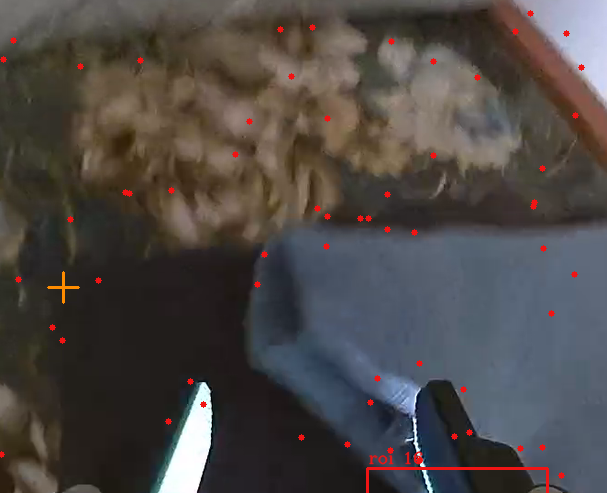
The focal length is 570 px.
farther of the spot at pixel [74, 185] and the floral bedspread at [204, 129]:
floral bedspread at [204, 129]
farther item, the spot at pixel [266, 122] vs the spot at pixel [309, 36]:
spot at pixel [309, 36]
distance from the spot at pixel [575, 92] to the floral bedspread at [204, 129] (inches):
23.3
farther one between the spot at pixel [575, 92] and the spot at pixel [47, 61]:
spot at pixel [575, 92]
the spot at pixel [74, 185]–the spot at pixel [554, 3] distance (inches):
76.9
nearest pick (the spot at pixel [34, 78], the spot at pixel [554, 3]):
spot at pixel [34, 78]
